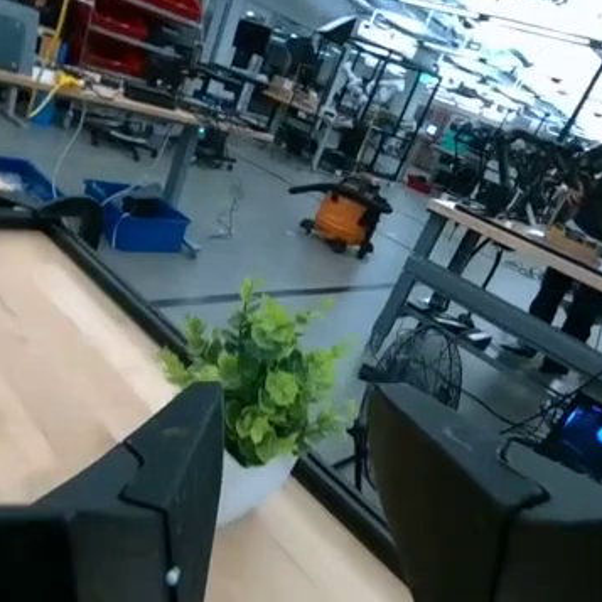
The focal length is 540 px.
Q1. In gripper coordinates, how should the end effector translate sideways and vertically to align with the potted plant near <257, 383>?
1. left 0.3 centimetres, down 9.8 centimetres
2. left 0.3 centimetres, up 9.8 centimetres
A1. 1

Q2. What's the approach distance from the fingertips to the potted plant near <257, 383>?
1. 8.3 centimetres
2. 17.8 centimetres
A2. 2

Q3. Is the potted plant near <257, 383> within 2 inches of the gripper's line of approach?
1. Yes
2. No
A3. 2

